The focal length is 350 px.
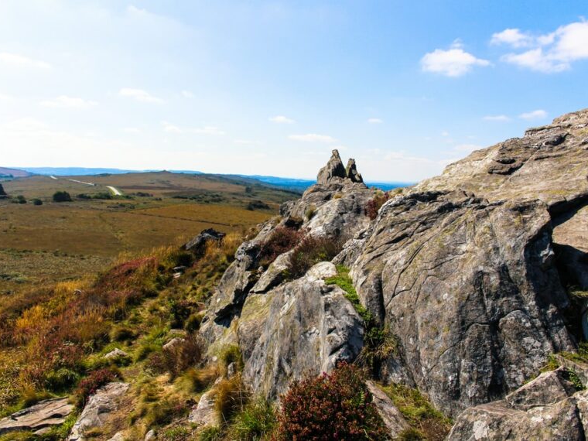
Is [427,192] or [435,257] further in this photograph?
[427,192]

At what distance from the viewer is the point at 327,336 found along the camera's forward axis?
8.48m

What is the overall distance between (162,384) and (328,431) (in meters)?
8.21

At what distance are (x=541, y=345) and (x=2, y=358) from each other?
65.1ft

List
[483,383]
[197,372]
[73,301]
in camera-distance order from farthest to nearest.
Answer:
[73,301] → [197,372] → [483,383]

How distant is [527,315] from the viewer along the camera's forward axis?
6948mm

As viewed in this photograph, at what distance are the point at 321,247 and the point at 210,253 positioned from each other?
14308 millimetres

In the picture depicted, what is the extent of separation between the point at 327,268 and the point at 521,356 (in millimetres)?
6063

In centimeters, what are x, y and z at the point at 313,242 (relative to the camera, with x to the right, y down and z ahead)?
(85, 96, 1519)

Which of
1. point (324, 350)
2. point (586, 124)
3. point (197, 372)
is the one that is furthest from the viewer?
point (586, 124)

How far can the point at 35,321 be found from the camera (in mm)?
20200

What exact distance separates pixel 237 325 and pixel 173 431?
14.8 ft

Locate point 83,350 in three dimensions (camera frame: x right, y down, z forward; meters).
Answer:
(-9.54, 5.91, 15.97)

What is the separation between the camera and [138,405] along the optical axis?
36.7 ft

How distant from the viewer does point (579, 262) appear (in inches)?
311

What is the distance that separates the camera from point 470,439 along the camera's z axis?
553 cm

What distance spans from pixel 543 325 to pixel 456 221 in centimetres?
314

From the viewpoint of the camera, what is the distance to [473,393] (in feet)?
21.7

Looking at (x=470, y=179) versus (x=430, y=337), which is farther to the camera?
(x=470, y=179)

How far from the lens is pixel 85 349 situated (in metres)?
16.3

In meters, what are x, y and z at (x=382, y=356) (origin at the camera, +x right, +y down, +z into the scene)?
(2.02, 3.10, 8.05)

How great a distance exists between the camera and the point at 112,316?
19.6 m

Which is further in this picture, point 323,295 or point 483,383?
point 323,295
